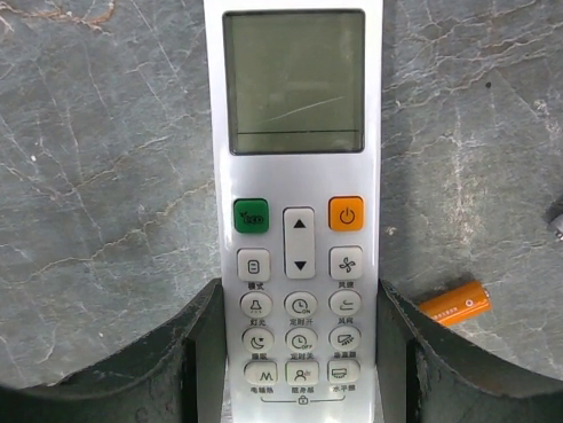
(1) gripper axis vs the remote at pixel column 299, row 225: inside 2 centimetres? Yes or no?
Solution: No
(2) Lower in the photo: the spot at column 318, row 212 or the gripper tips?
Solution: The gripper tips
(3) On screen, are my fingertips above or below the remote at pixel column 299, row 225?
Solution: Below
